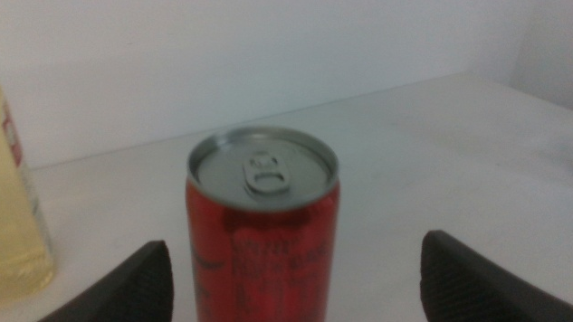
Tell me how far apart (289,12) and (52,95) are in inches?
10.44

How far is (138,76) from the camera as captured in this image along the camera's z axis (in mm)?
419

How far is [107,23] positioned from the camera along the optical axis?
0.381 meters

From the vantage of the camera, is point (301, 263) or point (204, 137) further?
point (204, 137)

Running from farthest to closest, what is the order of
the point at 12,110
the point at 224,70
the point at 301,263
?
the point at 224,70
the point at 12,110
the point at 301,263

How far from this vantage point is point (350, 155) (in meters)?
0.470

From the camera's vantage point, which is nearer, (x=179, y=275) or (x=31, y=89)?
(x=179, y=275)

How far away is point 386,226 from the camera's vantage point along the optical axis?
1.204ft

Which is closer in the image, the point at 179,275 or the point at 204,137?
the point at 179,275

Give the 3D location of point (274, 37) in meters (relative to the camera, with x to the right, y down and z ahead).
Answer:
(-0.014, -0.145, 0.482)

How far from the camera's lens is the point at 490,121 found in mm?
577

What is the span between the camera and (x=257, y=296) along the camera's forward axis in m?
0.155

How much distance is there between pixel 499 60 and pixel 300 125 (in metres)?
0.458

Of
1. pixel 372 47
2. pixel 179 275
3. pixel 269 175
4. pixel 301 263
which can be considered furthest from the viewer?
pixel 372 47

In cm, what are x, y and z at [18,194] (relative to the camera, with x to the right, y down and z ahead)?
(-16.5, 2.1, 25.4)

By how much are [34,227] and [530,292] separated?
11.24 inches

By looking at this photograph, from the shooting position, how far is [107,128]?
0.426 meters

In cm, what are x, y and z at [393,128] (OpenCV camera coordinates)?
(13.9, -4.2, 53.6)

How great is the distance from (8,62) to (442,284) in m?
0.391

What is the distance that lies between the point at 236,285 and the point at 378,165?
32.9 cm

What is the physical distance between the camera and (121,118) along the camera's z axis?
0.429 meters

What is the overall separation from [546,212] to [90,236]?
41.1cm

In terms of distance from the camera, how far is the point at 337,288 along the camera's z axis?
0.301 metres
